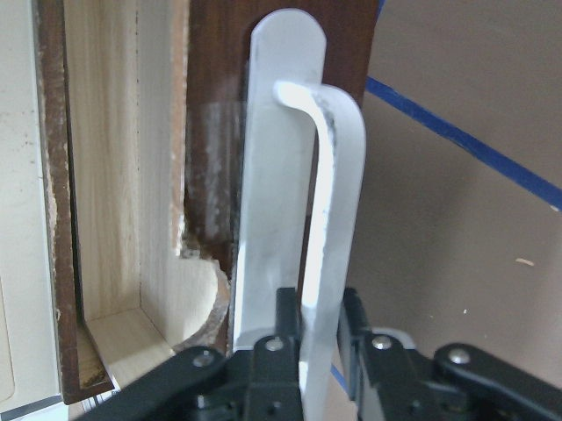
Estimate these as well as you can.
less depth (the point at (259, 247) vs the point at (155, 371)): point at (155, 371)
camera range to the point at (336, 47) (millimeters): 135
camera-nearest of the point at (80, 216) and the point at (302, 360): point at (302, 360)
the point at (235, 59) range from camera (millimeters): 121
